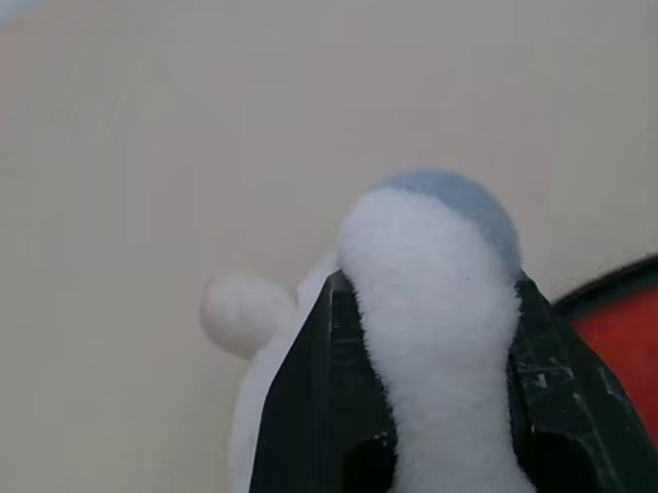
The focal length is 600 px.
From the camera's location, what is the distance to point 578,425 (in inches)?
2.39

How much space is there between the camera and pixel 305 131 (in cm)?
26.5

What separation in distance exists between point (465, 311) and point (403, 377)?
1.1 cm

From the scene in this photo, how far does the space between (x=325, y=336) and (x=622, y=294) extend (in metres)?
0.11

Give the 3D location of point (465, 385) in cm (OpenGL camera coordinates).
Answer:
(1.5, -1.5, -6.4)

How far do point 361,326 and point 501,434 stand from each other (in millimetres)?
20

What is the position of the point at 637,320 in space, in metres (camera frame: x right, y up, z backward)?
(0.076, -0.018, -0.144)

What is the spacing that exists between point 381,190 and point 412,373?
1.07 inches

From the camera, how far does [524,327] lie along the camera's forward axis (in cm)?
7.1

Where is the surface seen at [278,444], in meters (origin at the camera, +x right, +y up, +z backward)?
(-0.005, -0.020, -0.062)

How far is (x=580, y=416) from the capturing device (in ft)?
0.20

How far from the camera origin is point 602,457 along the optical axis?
0.06 metres

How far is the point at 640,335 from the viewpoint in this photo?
0.465 feet

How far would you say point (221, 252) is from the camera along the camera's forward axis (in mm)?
250

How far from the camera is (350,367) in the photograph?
0.07 metres

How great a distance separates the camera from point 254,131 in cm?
28.4

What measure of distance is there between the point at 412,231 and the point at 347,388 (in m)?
0.02

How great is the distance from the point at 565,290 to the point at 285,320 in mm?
89
